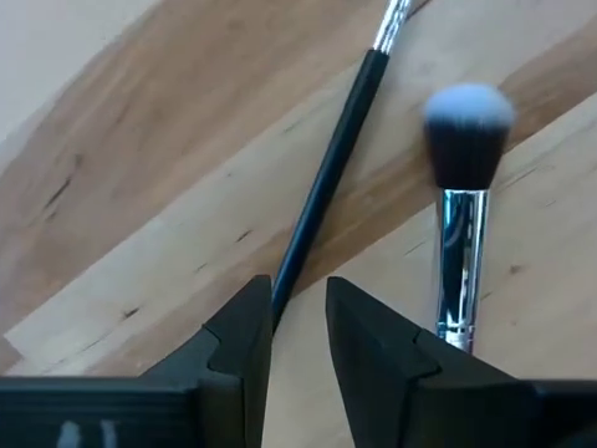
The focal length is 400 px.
[request] How much distance separates the camera from the thin black brush @ 327,168? Give it in mm. Number only.
[reply] 110
[request] what's the real distance the point at 273,427 to the thin black brush @ 327,168
Give it in mm. Number only.
[reply] 86
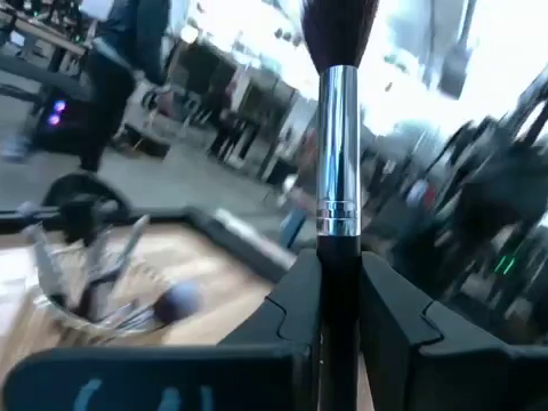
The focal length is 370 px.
[request] How much distance separates the camera from the brush @ 338,171? Give it in mm. Number only.
[reply] 94
[request] what's the real distance the point at 66,273 to the brush @ 338,171
Give it in mm. Number only.
[reply] 206
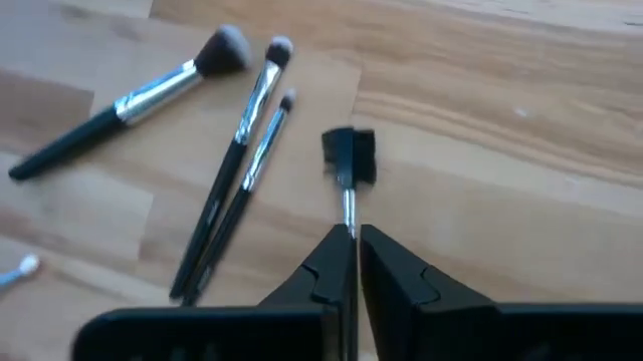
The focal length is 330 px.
[request] How much distance separates the camera from the flat-headed brush @ 350,171? Give it in mm. Number only.
[reply] 147
[request] what's the real distance the flat-headed brush @ 350,171 to the point at 156,278
Give it in mm. Number only.
[reply] 109
